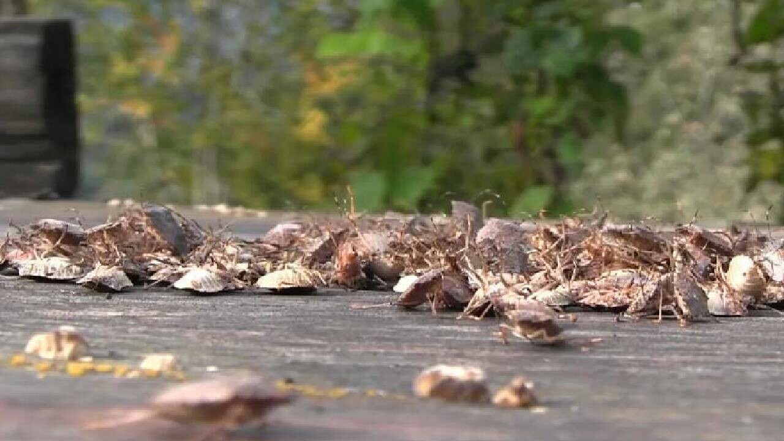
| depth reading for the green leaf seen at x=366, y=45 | 4 ft. |
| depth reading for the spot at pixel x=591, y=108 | 4 ft. |
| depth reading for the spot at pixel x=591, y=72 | 4 ft. |
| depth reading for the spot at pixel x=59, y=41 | 4 ft. |
